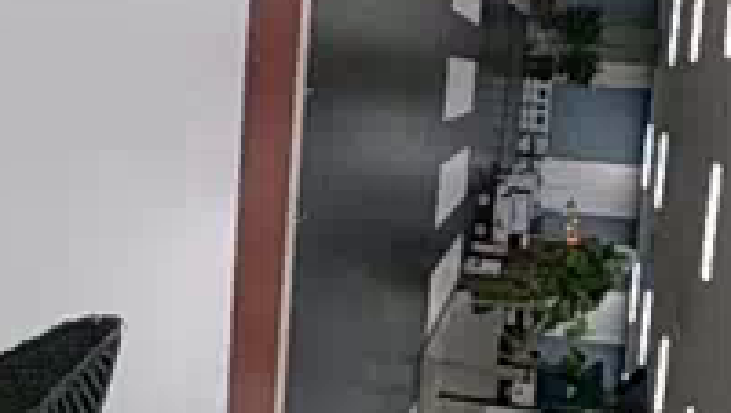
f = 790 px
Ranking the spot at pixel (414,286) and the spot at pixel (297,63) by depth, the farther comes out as the spot at pixel (414,286).
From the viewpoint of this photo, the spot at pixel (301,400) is 3.68 meters away.
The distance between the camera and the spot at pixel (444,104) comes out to 6.58 meters.
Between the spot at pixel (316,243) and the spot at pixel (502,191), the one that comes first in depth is the spot at pixel (316,243).
